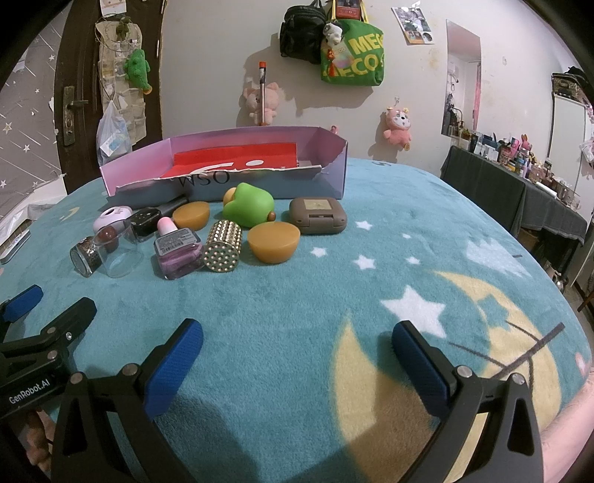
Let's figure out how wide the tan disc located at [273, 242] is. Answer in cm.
approximately 3.4 centimetres

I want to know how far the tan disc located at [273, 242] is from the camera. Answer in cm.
approximately 15.1 centimetres

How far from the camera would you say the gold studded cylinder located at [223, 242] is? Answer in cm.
approximately 14.0 centimetres

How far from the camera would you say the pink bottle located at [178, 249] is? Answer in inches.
approximately 5.4 inches

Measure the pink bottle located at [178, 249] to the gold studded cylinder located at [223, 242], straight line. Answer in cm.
approximately 3.3 centimetres

